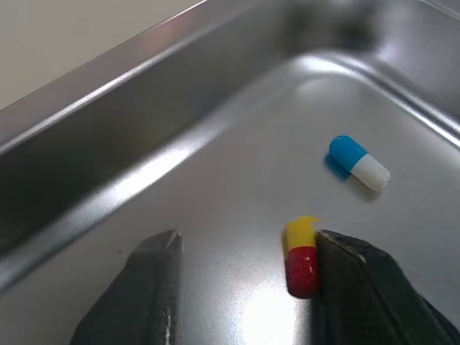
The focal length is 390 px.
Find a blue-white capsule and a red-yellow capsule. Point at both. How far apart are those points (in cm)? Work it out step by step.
Blue-white capsule: at (346, 151), depth: about 11.2 cm
Red-yellow capsule: at (303, 279), depth: about 9.6 cm
Gap in the image plane: about 3.8 cm
Depth gap = 11.2 - 9.6 = 1.6 cm
Total distance = sqrt(gap in the image plane^2 + depth gap^2) = sqrt(3.8^2 + 1.6^2) = 4.1 cm
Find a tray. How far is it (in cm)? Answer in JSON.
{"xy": [197, 128], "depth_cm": 12.6}
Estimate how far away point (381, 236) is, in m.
0.109
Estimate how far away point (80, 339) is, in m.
0.061
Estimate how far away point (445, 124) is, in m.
0.121
